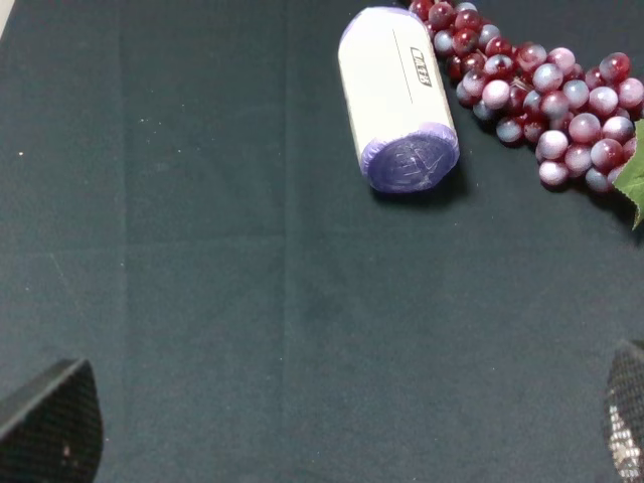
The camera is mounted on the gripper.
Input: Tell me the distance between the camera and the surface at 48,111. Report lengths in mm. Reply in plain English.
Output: The depth is 459mm.
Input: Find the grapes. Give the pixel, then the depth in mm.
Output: 543,96, 403mm
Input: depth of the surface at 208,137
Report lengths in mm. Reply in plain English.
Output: The depth is 446mm.
